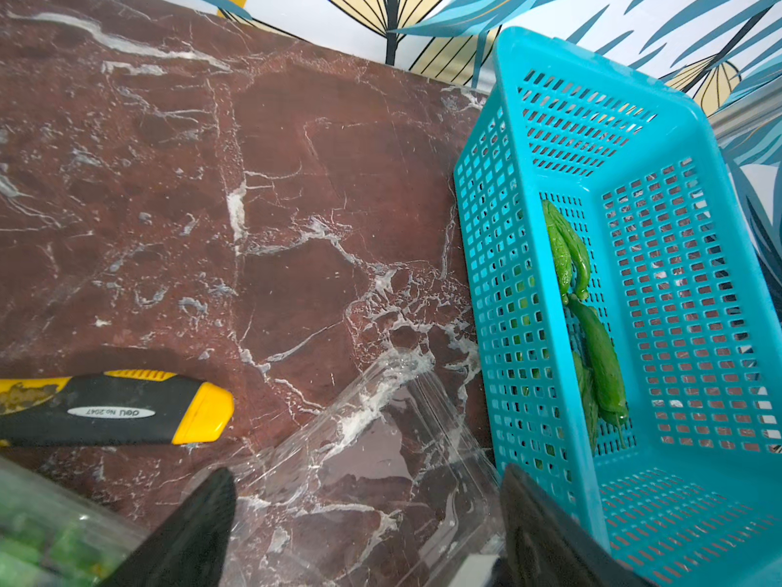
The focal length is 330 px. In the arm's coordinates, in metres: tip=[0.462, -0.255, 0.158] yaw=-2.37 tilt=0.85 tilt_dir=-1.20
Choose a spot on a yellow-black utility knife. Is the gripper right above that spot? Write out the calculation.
Yellow-black utility knife: pixel (137, 406)
Spot straight below the gripper: (282, 434)
Gap right in the image ≈ -0.080 m
Gap up in the image ≈ 0.017 m
Image right, in the arm's axes = (cos(yaw), sin(yaw)) = (cos(-2.37), sin(-2.37)) = (-0.717, -0.697)
Image up, in the arm's axes = (-sin(yaw), cos(yaw)) = (0.697, -0.717)
Move = gap right × image right + gap up × image up = -0.080 × (-0.717, -0.697) + 0.017 × (0.697, -0.717) = (0.069, 0.044) m
Target = tip + move = (0.462, -0.255) + (0.069, 0.044) = (0.531, -0.211) m
Distance to move = √(0.069² + 0.044²) = 0.082 m
Lined up (within 0.02 m)? 0.082 ≥ 0.02, so no
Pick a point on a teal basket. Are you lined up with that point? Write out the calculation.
Teal basket: pixel (704, 502)
Spot straight below the gripper: (282, 434)
Gap right in the image ≈ 0.318 m
Gap up in the image ≈ -0.054 m
Image right, in the arm's axes = (cos(yaw), sin(yaw)) = (cos(-2.37), sin(-2.37)) = (-0.717, -0.697)
Image up, in the arm's axes = (-sin(yaw), cos(yaw)) = (0.697, -0.717)
Move = gap right × image right + gap up × image up = 0.318 × (-0.717, -0.697) + (-0.054) × (0.697, -0.717) = (-0.266, -0.183) m
Target = tip + move = (0.462, -0.255) + (-0.266, -0.183) = (0.196, -0.438) m
Distance to move = √((-0.266)² + (-0.183)²) = 0.323 m
Lined up (within 0.02 m)? 0.323 ≥ 0.02, so no
